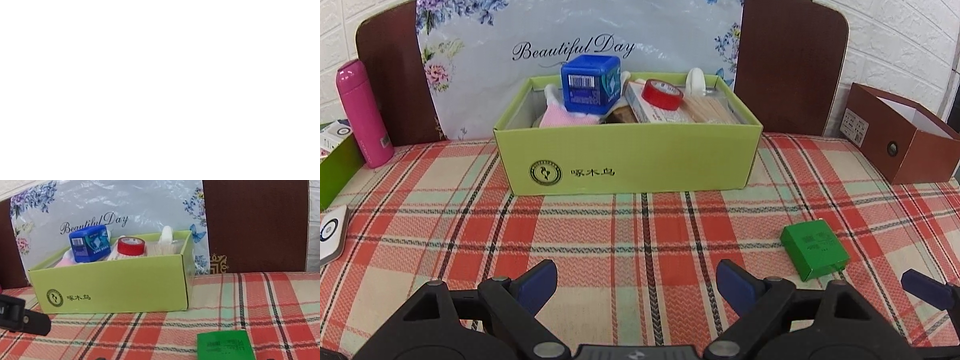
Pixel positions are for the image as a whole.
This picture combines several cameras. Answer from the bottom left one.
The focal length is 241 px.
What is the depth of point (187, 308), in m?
0.365
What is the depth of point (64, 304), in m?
0.379
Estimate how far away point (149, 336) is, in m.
0.315
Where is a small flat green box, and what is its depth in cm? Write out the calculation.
Location: (225, 355)
Edges: (197, 357), (253, 352)
Size in the image = sqrt((253 - 197)^2 + (357 - 352)^2) = 56 px
Physical size: about 6.1 cm
Depth = focal length * physical size / size in the image = 241 * 6.1 / 56 = 26.3 cm
